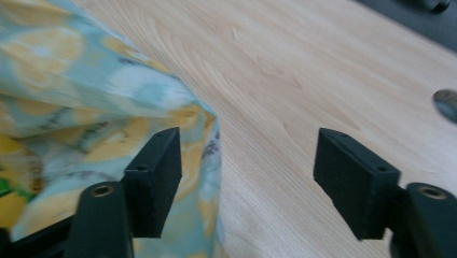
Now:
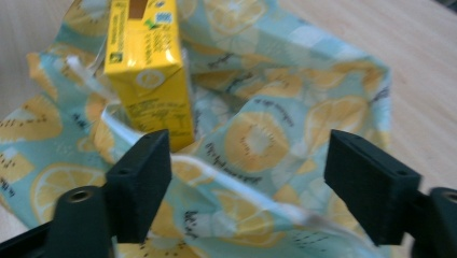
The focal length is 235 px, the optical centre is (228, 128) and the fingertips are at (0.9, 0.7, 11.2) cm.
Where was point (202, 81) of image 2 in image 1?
[52, 137]
